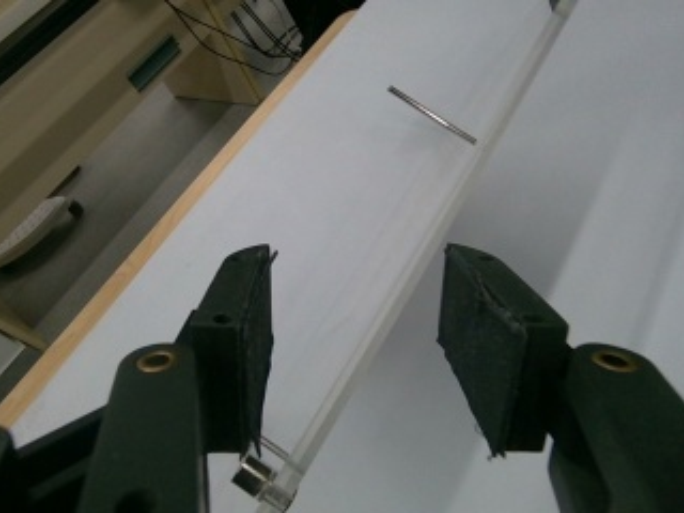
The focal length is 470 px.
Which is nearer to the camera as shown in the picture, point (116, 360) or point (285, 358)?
point (285, 358)

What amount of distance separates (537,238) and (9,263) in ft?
6.514

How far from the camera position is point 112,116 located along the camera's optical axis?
1360 mm

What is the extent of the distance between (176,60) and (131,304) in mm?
1280

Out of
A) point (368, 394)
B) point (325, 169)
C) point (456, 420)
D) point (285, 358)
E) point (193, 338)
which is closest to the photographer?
point (193, 338)

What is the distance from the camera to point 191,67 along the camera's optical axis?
1777mm

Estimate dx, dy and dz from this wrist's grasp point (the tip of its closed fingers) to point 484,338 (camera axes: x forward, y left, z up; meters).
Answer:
(-0.029, -0.024, -0.007)

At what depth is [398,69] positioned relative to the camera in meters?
0.519

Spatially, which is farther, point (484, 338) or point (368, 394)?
point (368, 394)

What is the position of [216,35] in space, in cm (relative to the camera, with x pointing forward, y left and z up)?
(154.6, 42.7, 75.3)

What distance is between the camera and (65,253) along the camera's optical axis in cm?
162.4

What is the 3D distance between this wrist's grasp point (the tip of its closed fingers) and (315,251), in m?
0.292

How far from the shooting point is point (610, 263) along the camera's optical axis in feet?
1.015

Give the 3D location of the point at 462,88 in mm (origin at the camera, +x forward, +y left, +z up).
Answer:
(461, -117, 164)

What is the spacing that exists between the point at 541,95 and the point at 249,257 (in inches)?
15.74

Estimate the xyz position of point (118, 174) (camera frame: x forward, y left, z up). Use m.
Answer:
(1.815, 0.905, 0.333)

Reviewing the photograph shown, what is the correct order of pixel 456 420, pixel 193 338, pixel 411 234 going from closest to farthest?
pixel 193 338 < pixel 456 420 < pixel 411 234

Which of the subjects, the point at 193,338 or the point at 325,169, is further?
the point at 325,169

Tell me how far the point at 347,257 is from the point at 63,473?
0.330m

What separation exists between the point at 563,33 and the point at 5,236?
138.3 centimetres

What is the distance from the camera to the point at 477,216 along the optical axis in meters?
0.366

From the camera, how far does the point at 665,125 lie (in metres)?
0.355

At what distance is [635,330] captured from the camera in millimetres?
282

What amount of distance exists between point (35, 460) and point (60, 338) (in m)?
0.496

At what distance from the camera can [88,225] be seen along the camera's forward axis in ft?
5.494

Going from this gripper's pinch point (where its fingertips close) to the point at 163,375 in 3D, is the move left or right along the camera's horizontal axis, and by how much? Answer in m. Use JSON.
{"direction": "left", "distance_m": 0.027}

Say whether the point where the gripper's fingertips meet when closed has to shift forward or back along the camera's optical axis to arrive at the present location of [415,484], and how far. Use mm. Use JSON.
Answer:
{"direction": "forward", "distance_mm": 158}
